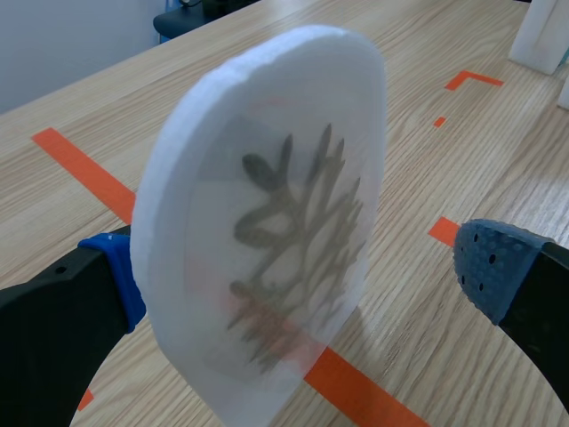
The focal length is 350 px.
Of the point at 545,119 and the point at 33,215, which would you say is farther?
the point at 545,119

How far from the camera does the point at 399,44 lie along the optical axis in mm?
392

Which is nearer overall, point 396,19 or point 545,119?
point 545,119

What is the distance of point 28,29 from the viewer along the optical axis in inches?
41.60

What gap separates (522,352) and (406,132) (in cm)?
18.1

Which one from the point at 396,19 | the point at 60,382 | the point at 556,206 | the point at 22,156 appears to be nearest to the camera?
the point at 60,382

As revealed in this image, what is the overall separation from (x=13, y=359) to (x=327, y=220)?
0.075 m

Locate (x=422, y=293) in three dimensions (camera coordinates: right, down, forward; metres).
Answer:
(0.073, 0.040, 0.190)

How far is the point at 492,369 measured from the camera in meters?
0.162

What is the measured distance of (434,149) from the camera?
0.269 meters

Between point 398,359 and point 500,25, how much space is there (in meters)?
0.439

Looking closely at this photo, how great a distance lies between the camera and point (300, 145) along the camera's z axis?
74 mm

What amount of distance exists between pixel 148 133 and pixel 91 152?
0.048 metres

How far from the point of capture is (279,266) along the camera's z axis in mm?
90

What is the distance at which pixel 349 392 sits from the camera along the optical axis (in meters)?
0.158

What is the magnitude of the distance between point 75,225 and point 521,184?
30.7cm

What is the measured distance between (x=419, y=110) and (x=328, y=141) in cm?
25.6

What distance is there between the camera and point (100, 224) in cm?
23.3

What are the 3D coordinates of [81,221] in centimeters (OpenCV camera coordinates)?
(-14.0, 0.0, 23.6)

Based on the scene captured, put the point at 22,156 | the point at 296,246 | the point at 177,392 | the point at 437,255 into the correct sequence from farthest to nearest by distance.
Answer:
the point at 22,156 > the point at 437,255 > the point at 177,392 > the point at 296,246

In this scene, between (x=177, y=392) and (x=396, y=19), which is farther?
(x=396, y=19)

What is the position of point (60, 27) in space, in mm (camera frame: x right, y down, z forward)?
(-743, -634, 1134)

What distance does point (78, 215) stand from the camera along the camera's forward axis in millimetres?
239
